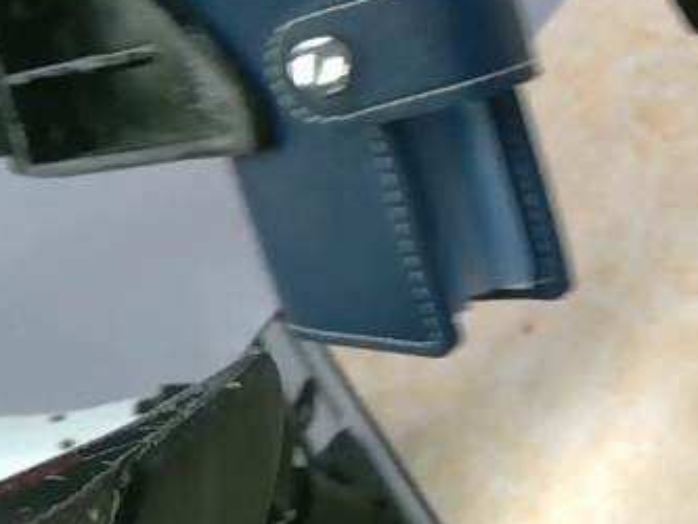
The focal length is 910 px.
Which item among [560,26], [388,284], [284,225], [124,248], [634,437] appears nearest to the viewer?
[388,284]

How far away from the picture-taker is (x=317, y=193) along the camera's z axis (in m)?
0.180

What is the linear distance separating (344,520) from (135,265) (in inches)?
13.11

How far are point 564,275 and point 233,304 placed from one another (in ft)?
2.159

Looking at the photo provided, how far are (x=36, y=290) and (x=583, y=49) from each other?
1.489 feet

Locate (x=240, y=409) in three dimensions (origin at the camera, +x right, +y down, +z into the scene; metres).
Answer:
(-0.014, 0.020, 0.130)

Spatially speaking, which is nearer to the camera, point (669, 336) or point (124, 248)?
point (669, 336)

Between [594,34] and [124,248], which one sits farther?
[124,248]

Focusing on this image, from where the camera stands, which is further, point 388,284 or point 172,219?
point 172,219

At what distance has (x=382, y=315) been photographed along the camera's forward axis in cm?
17.6

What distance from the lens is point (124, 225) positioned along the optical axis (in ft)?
2.474

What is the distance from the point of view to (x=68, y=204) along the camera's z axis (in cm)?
73.6

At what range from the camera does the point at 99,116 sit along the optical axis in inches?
9.03

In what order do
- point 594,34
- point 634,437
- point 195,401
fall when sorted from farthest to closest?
point 594,34
point 634,437
point 195,401

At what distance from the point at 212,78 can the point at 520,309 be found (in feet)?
1.305

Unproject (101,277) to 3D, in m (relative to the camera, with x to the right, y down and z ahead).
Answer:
(-0.187, 0.012, 0.764)

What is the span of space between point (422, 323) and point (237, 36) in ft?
0.223

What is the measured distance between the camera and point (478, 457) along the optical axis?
20.37 inches

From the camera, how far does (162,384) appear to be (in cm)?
81.2

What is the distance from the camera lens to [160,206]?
757 millimetres

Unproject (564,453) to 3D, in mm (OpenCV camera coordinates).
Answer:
(113, 101, 466)

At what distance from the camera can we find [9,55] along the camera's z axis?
23.1 cm

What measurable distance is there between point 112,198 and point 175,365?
6.08 inches
